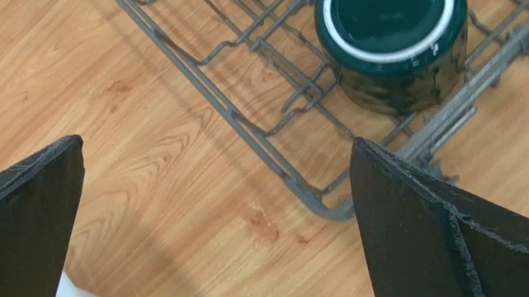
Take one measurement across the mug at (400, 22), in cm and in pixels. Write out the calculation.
Actual size ≈ 8.0 cm
Edge pixels: (315, 22), (466, 23)
Apparent size = √((466 − 315)² + (23 − 22)²) = 151 px
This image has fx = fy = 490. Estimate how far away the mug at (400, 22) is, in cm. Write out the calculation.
Depth = focal length × actual size / apparent size = 490 × 8.0 / 151 = 26.0 cm
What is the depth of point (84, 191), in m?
0.428
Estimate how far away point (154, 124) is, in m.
0.419
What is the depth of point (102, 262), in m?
0.399
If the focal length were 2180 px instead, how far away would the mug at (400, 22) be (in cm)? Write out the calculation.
Depth = focal length × actual size / apparent size = 2180 × 8.0 / 151 = 115.5 cm
